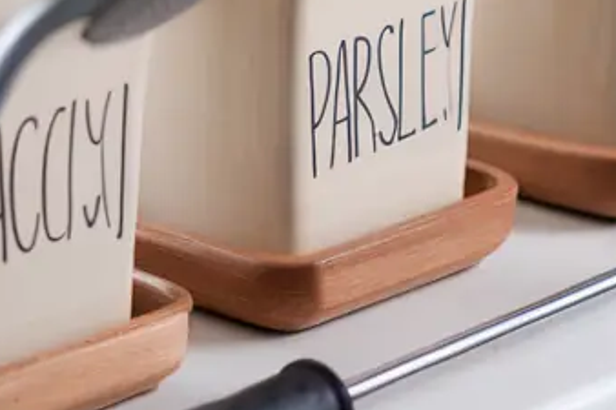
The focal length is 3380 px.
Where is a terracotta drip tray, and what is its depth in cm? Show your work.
Location: (336, 266)
Endpoints: (154, 272), (513, 221)
Size in pixels = √((513 - 154)² + (272 - 221)²) = 363 px
Real size ≈ 11.2 cm
Depth = focal length × real size / size in pixels = 3380 × 11.2 / 363 = 104.3 cm
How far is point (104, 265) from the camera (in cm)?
97.4
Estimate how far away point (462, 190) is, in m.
1.095
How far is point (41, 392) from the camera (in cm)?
95.7
